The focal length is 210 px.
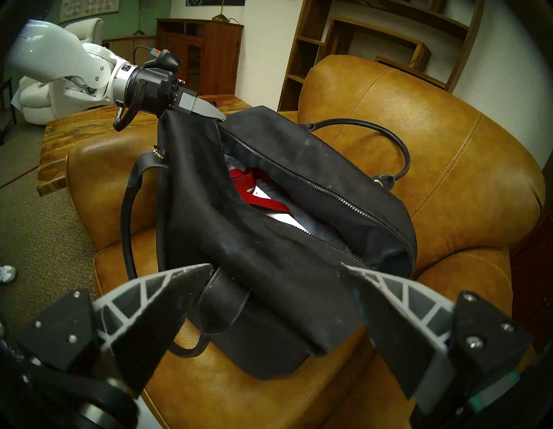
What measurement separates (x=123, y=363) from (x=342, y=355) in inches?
15.92

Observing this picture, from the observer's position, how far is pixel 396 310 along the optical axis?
6.7 centimetres

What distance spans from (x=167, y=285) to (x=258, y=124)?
0.344 metres

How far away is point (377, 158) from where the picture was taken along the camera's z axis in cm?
51.3

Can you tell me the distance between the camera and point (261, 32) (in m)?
1.893

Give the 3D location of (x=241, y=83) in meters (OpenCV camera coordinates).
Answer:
(-0.377, -1.508, 2.376)

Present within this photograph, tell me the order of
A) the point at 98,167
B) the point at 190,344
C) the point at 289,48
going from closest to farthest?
the point at 190,344 < the point at 98,167 < the point at 289,48

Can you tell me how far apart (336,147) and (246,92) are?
220.3cm

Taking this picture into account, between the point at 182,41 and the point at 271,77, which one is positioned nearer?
the point at 271,77

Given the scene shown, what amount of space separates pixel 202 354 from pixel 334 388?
227 mm

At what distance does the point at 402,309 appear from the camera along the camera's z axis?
0.214ft

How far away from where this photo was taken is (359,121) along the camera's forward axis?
48.3 cm

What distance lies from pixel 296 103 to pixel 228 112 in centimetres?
85.7

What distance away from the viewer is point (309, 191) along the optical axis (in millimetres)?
334

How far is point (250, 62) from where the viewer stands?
7.053 ft

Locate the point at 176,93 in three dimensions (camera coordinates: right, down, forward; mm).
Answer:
(-146, -175, 294)

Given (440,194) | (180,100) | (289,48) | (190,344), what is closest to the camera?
(180,100)

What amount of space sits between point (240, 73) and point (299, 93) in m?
1.034

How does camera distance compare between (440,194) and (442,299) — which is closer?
(442,299)

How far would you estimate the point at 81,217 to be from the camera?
0.373 meters

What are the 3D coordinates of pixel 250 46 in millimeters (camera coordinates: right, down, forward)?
(-244, -1755, 2060)

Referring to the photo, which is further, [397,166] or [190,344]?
[397,166]

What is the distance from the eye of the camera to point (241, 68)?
2.280m
